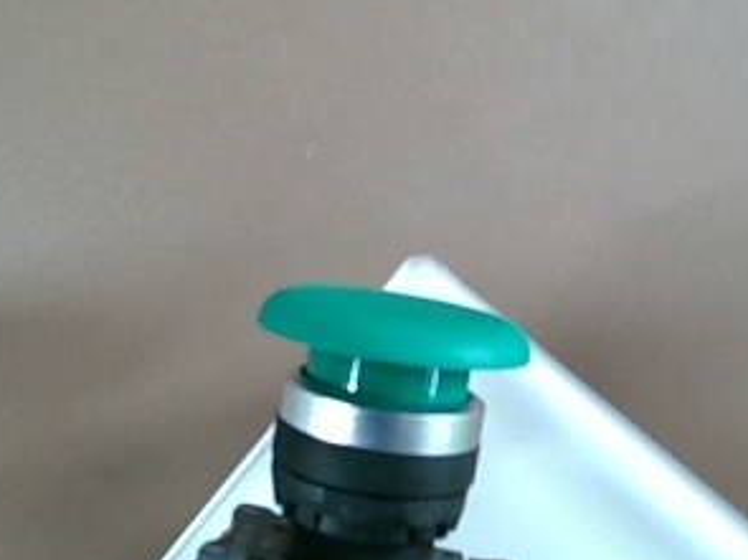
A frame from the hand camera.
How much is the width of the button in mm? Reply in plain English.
About 16 millimeters.

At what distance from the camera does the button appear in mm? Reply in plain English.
I'd say 134 millimeters.

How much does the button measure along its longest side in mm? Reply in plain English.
Around 34 millimeters long.

